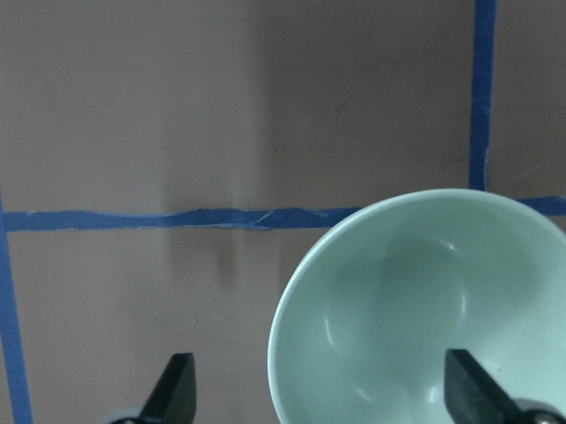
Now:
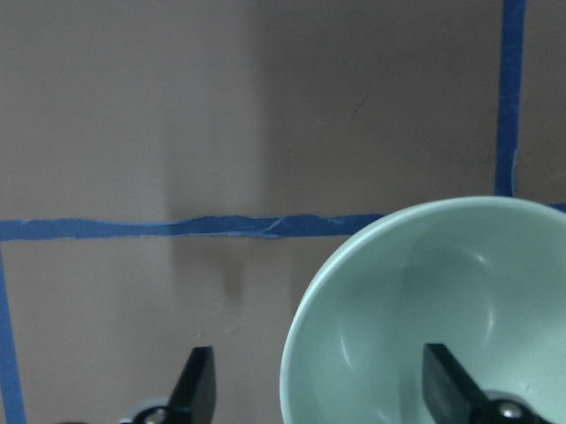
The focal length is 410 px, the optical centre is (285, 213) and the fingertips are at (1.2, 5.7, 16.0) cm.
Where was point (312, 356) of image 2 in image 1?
[298, 339]
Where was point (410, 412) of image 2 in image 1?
[392, 392]
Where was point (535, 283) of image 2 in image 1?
[504, 271]
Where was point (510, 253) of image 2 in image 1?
[482, 245]
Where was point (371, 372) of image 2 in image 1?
[355, 355]
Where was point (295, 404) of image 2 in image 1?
[282, 385]
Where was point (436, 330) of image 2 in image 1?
[415, 317]
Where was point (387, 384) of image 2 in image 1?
[371, 367]
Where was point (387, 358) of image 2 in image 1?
[370, 342]
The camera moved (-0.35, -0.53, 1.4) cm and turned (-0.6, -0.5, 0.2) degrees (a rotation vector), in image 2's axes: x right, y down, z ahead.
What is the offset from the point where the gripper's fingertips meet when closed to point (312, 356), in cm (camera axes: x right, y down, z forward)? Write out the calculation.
In image 1: (298, 339)
Lens distortion: small
Without the rotation = (298, 339) rotated by (0.6, 0.5, -0.2) degrees = (302, 334)
Disparity in y = 334 − 356 = -22 px
Pixels from centre = 334 − 213 = 121 px
Depth = (focal length × move down − pixels from centre × move ahead) ÷ disparity = (410 × (-0.53) − 121 × 1.4) ÷ (-22) = (-217.3 − 169.4) ÷ (-22) = -386.7 ÷ (-22) = 17.6 cm
Right of the camera = (x − centre x) × depth ÷ focal length = (312 − 285) × 17.6 ÷ 410 = 1.2 cm
Down from the camera = (y − centre y) × depth ÷ focal length = (356 − 213) × 17.6 ÷ 410 = 6.1 cm
From the fingertips = (right, down, depth) − fingertips = (1.2, 6.1, 17.6) − (1.2, 5.7, 16.0) = (0.0, 0.4, 1.6) cm
If I closed now, would that point be between the fingertips? maybe
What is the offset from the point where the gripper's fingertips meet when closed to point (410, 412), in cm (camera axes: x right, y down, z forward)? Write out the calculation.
In image 1: (392, 392)
Lens distortion: small
Without the rotation = (392, 392) rotated by (0.6, 0.5, -0.2) degrees = (396, 387)
Disparity in y = 387 − 412 = -25 px
Pixels from centre = 387 − 213 = 174 px
Depth = (focal length × move down − pixels from centre × move ahead) ÷ disparity = (410 × (-0.53) − 174 × 1.4) ÷ (-25) = (-217.3 − 243.6) ÷ (-25) = -460.9 ÷ (-25) = 18.4 cm
Right of the camera = (x − centre x) × depth ÷ focal length = (410 − 285) × 18.4 ÷ 410 = 5.6 cm
Down from the camera = (y − centre y) × depth ÷ focal length = (412 − 213) × 18.4 ÷ 410 = 8.9 cm
From the fingertips = (right, down, depth) − fingertips = (5.6, 8.9, 18.4) − (1.2, 5.7, 16.0) = (4.4, 3.2, 2.4) cm
If I closed now, would that point be between the fingertips? no
